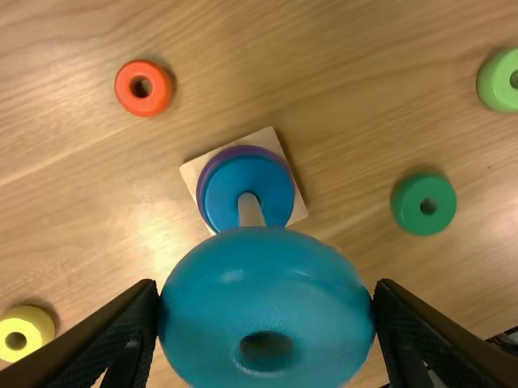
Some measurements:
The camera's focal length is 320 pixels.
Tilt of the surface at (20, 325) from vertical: 89°
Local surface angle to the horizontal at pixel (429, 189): 3°
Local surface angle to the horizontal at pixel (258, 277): 18°
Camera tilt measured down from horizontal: 78°
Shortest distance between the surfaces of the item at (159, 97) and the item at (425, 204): 20.9 cm
